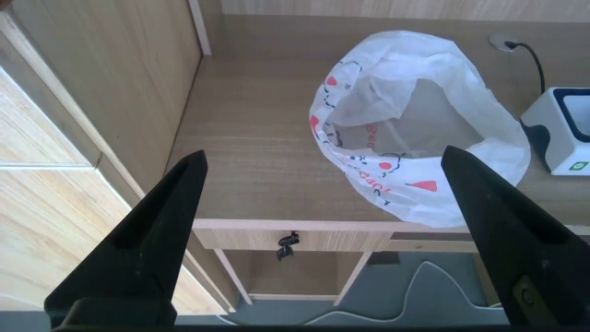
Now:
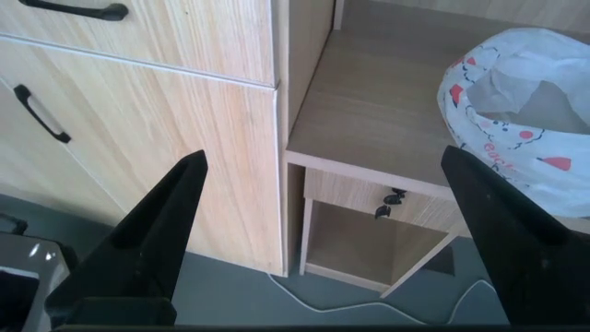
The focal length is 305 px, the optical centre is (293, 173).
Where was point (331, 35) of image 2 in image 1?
[202, 62]
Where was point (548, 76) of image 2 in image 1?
[423, 73]
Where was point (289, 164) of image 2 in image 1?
hidden
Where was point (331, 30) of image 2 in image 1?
[201, 56]
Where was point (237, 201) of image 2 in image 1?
hidden
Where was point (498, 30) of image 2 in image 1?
[376, 28]
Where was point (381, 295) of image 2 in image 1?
[334, 303]
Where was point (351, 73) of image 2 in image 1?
[226, 104]
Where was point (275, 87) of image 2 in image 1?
[93, 165]
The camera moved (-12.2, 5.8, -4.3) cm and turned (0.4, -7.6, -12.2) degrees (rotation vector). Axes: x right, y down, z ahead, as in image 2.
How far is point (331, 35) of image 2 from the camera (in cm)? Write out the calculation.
Same point in image 1: (202, 62)
Lens distortion: small
Without the rotation = (202, 62) rotated by (-0.4, 7.6, 12.2) degrees = (269, 55)
Shift in x = 269 − 331 = -62 px
Pixels from centre = 269 − 293 = -24 px
Depth = (focal length × move right − pixels from centre × move ahead) ÷ shift = (305 × (-12.2) − (-24) × (-4.3)) ÷ (-62) = (-3721 − 103.2) ÷ (-62) = -3824.2 ÷ (-62) = 61.7 cm
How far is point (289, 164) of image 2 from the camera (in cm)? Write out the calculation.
Same point in image 1: hidden, so can't triangulate
Depth ≈ 48.4 cm
